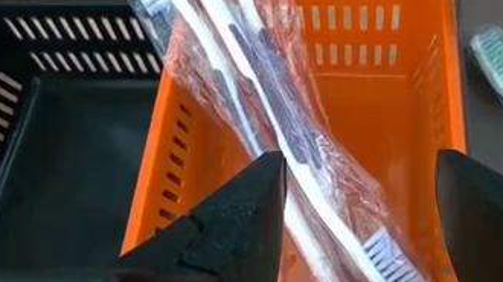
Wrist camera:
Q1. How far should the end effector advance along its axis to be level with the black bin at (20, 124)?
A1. Approx. 127 mm

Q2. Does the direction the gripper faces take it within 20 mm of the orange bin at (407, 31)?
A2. No

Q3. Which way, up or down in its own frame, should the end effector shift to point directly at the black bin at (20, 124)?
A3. Down

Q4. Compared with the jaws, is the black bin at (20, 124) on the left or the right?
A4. Left

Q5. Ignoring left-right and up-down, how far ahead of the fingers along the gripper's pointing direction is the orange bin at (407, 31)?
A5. Approx. 116 mm

